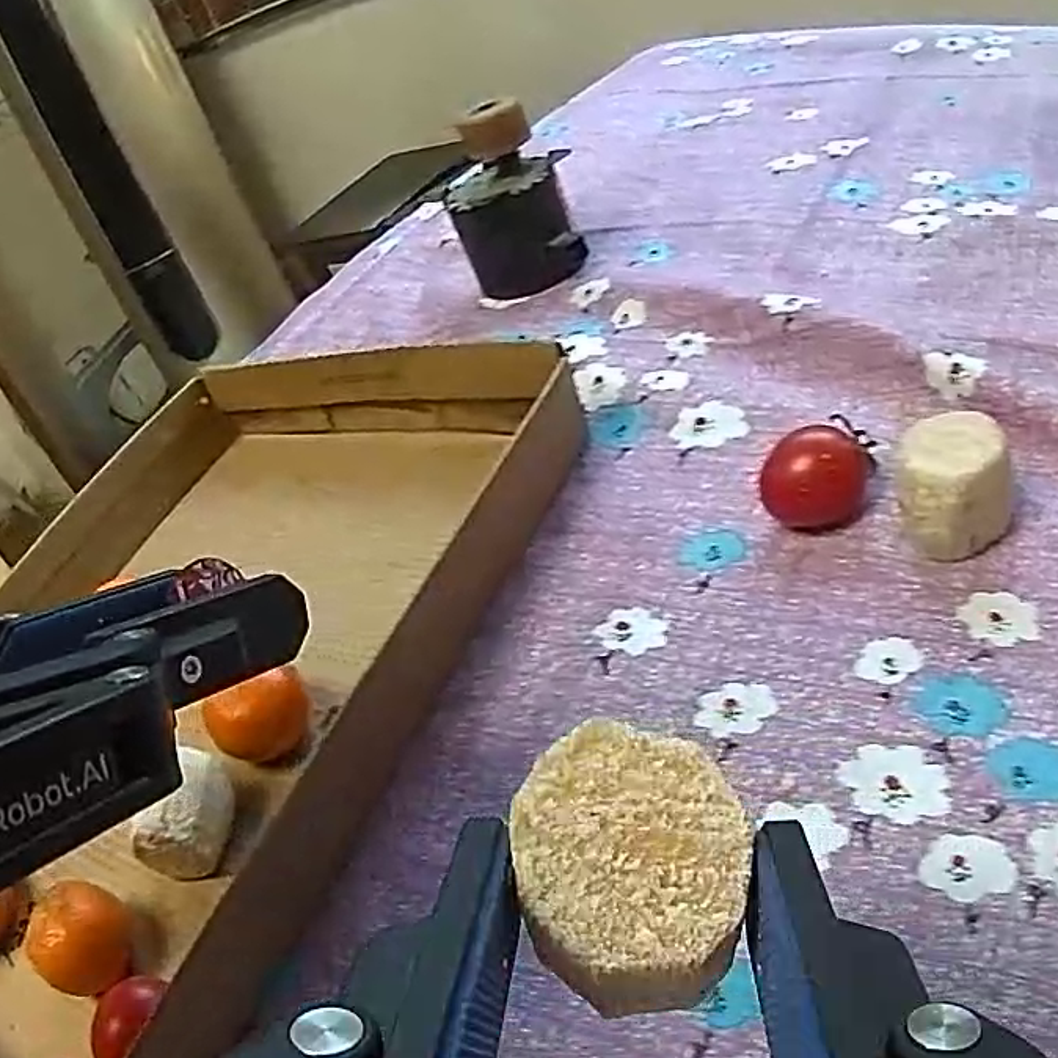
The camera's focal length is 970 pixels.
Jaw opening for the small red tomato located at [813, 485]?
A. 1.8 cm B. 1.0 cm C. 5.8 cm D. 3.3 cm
D
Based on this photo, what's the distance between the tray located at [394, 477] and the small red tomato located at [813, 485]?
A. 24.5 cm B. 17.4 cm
B
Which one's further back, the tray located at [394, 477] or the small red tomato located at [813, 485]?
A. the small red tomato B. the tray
B
